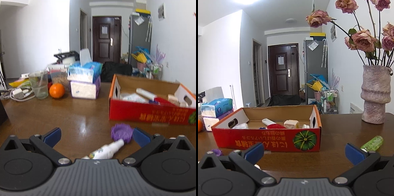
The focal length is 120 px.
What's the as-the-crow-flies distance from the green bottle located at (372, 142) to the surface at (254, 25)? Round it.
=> Best guess: 4.0 meters.
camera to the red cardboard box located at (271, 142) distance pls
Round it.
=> 0.3 meters, roughly.
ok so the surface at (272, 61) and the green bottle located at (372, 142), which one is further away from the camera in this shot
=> The farther one is the surface at (272, 61).
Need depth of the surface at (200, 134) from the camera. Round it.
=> That's 0.4 meters.
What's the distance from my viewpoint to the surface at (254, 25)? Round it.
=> 3.1 meters.
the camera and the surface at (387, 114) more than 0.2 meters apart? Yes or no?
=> Yes.
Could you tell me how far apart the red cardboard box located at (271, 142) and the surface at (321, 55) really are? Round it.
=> I'd say 2.8 meters.
